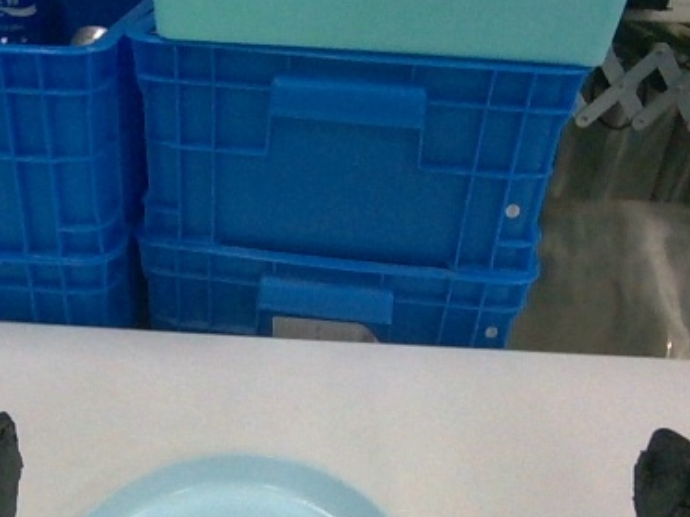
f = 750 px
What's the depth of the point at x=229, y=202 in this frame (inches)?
The depth is 21.9 in.

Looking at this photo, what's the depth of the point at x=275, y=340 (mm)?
About 563 mm.

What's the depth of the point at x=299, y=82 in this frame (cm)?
I'd say 50.6 cm.

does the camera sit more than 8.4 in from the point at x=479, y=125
yes

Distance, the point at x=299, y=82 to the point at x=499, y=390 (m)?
roughly 0.258 m

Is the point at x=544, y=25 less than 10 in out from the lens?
no

